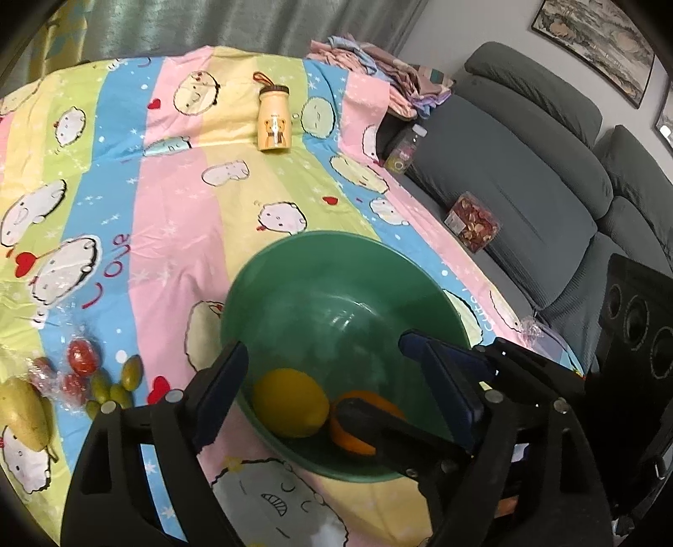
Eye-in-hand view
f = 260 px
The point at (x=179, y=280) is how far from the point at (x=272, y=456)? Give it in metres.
0.166

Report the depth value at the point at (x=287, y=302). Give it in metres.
0.232

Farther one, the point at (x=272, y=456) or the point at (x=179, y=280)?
point at (x=179, y=280)

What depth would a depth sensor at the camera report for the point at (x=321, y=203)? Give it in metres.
0.400

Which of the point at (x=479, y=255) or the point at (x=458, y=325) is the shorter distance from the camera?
point at (x=458, y=325)

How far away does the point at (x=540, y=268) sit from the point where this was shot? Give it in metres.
0.505

